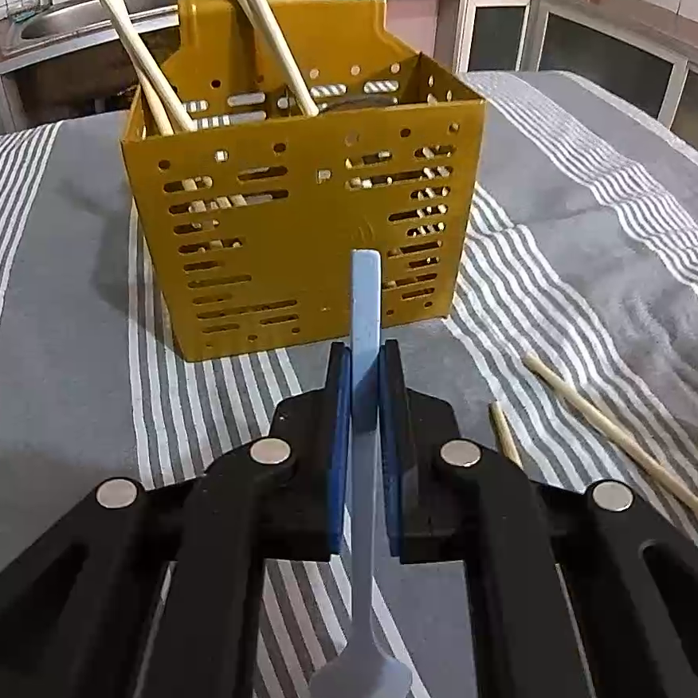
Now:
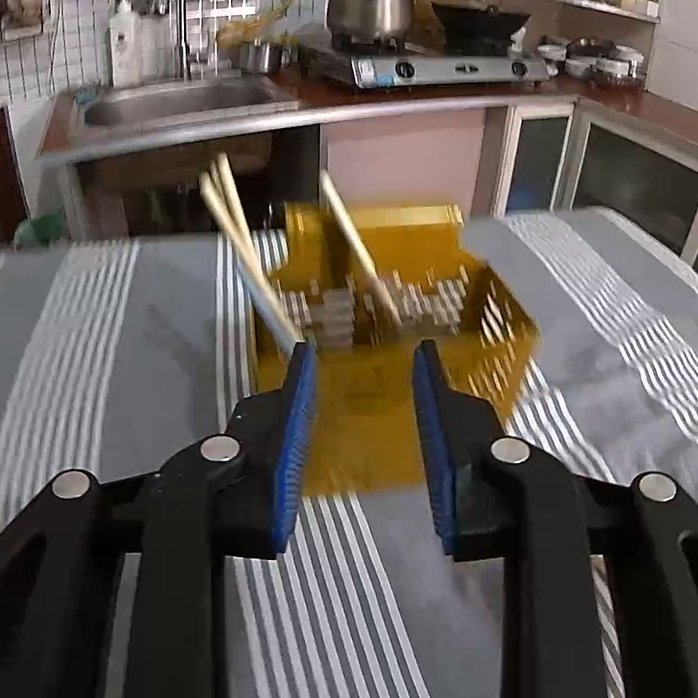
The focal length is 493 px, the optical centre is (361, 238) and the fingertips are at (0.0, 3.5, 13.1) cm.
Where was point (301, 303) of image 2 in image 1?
[203, 108]
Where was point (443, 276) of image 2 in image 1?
[372, 76]
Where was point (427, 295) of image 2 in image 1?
[353, 92]
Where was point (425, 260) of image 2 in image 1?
[347, 52]
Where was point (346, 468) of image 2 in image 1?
[270, 313]
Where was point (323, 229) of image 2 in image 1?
[223, 12]
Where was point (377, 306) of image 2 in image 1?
[292, 102]
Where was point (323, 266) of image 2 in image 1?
[229, 67]
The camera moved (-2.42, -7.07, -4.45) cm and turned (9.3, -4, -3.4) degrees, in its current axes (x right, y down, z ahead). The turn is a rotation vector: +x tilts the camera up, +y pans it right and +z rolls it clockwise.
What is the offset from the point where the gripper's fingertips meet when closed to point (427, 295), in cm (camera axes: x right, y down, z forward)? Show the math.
In image 1: (353, 92)
Lens distortion: small
Corrected for the turn = (353, 92) rotated by (-9.3, 4, 3.4) degrees = (393, 176)
Shift in y = 176 - 295 = -119 px
Pixels from centre = 176 - 238 = -62 px
Depth = (focal length × move down - pixels from centre × move ahead) / shift = (493 × (-7.07) - (-62) × (-4.45)) / (-119) = (-3485.51 - 275.9) / (-119) = -3761.41 / (-119) = 31.6 cm
Right of the camera = (x - centre x) × depth / focal length = (427 - 361) × 31.6 / 493 = 4.2 cm
Down from the camera = (y - centre y) × depth / focal length = (295 - 238) × 31.6 / 493 = 3.7 cm
From the fingertips = (right, down, depth) - fingertips = (4.2, 3.7, 31.6) - (0.0, 3.5, 13.1) = (4.2, 0.2, 18.5) cm
If I closed now, would that point be between the fingertips? no
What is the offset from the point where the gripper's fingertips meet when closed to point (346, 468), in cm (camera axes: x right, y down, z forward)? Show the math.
In image 1: (270, 313)
Lens distortion: too large to triangulate
Estimated depth ≈ 26.9 cm
Right of the camera ≈ -0.9 cm
Down from the camera ≈ 13.6 cm
From the fingertips = (right, down, depth) - fingertips = (-0.9, 13.6, 26.9) - (0.0, 3.5, 13.1) = (-0.9, 10.1, 13.8) cm
If I closed now, would that point be between the fingertips? no
